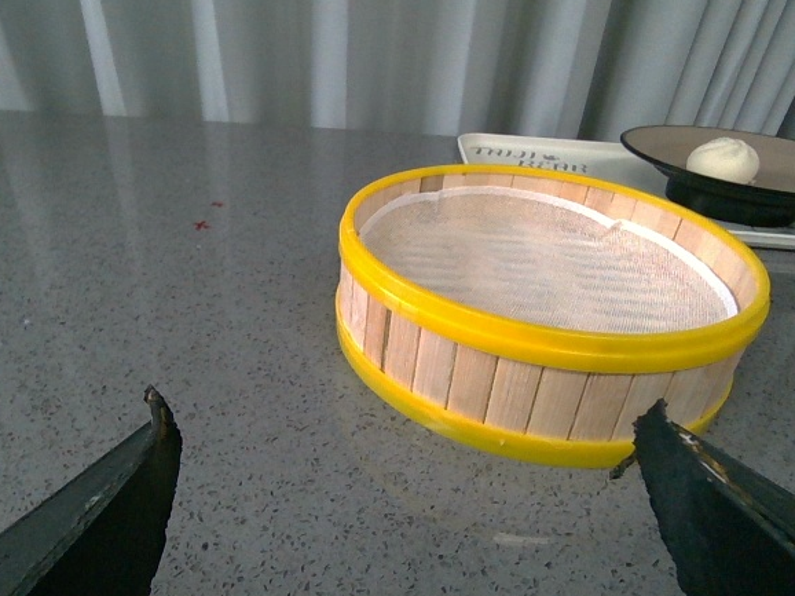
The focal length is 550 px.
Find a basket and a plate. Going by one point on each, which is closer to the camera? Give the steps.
Basket: pixel (515, 387), depth ≈ 22.3 cm
Plate: pixel (765, 201), depth ≈ 44.9 cm
Compare the depths: 22.3 < 44.9
Closer to the camera: basket
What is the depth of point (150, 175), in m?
0.547
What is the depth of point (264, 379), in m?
0.282
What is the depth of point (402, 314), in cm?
23.8
